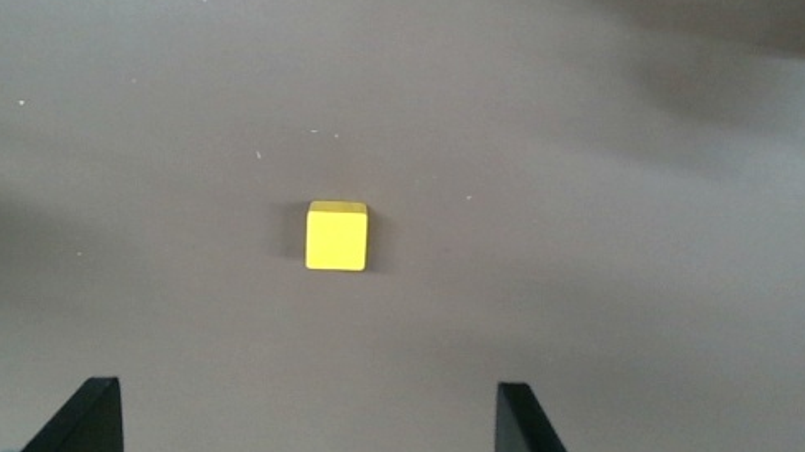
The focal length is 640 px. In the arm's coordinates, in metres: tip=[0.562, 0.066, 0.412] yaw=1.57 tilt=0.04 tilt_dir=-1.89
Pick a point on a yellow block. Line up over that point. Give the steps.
Yellow block: at (337, 225)
Where the gripper would land: (356, 184)
Error right in the picture ≈ -0.014 m
Error up in the picture ≈ -0.028 m
Picture right, in the arm's axes = (cos(yaw), sin(yaw)) = (cos(1.57), sin(1.57)) = (0.001, 1.000)
Picture up, in the arm's axes = (-sin(yaw), cos(yaw)) = (-1.000, 0.001)
Move = error right × picture right + error up × picture up = -0.014 × (0.001, 1.000) + (-0.028) × (-1.000, 0.001) = (0.028, -0.014) m
New position = tip + move = (0.562, 0.066) + (0.028, -0.014) = (0.590, 0.052) m
Distance to move = √(0.028² + (-0.014)²) = 0.031 m
Already lined up (within 0.02 m)? 0.031 ≥ 0.02, so no
